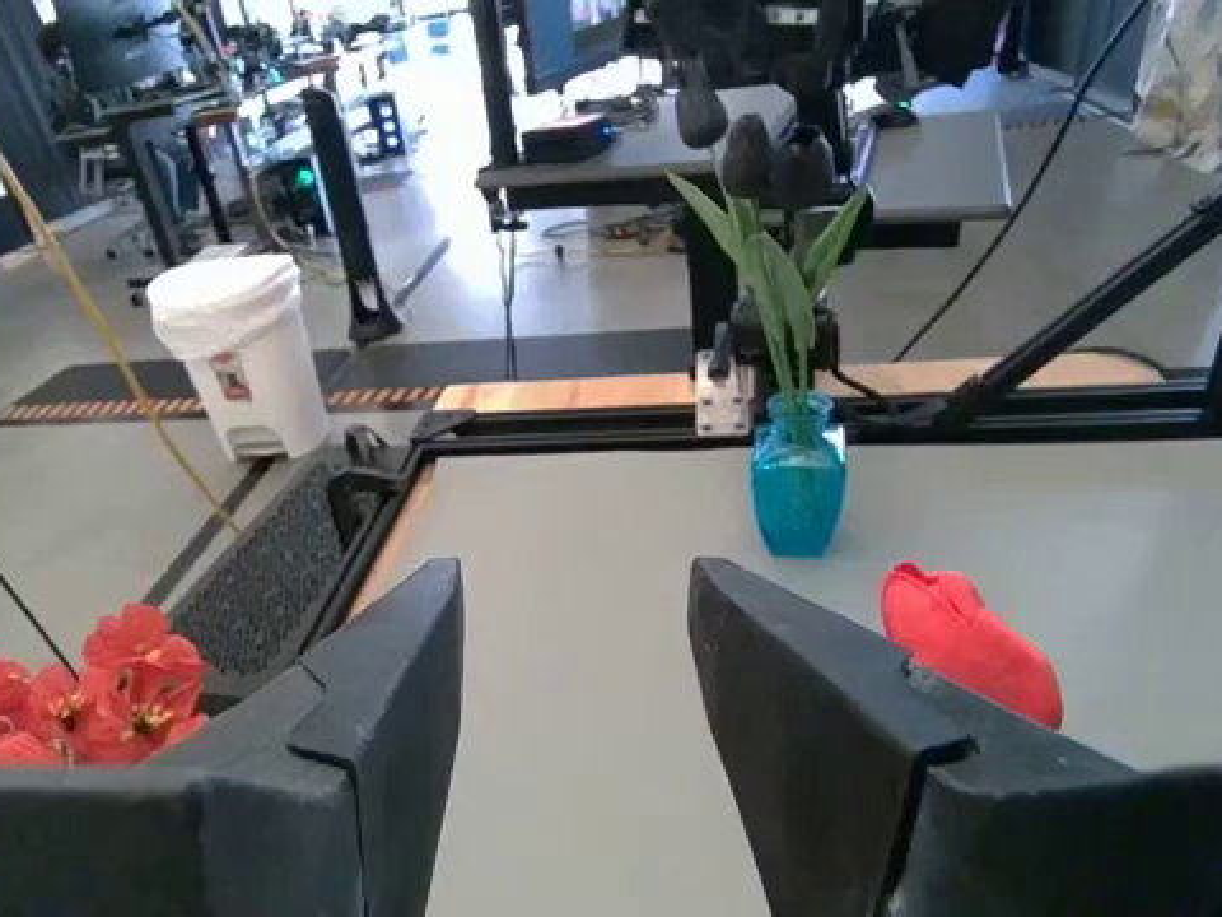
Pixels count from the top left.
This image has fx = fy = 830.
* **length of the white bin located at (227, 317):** 62 centimetres.
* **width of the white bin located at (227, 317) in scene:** 37 centimetres.
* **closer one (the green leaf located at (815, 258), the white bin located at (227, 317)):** The green leaf.
